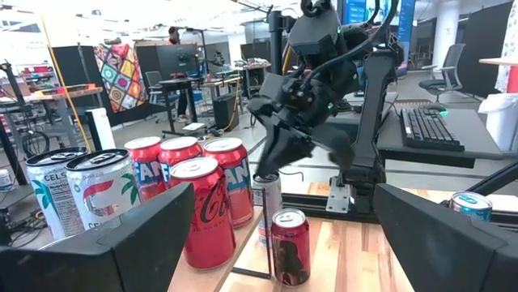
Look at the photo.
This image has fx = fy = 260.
How far apart sideways are the gripper tips and the silver can at (101, 171), and in what direction in centimetres? Reply in plain English.
=> 15 centimetres left.
How far are the fingers' ends from the dark red can at (290, 225) in centimetres? Reply in plain English.
=> Distance is 33 centimetres.
How far in front of the end effector tip, along its axis, is the silver can at (101, 171) in centimetres? Reply in plain English.
=> Close to 11 centimetres.
